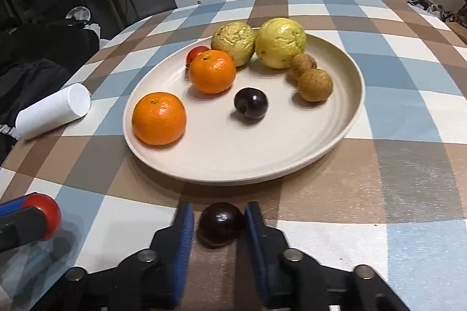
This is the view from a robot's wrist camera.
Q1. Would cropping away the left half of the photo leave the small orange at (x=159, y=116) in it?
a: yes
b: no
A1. b

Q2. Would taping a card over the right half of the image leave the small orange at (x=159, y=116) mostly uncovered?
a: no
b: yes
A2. b

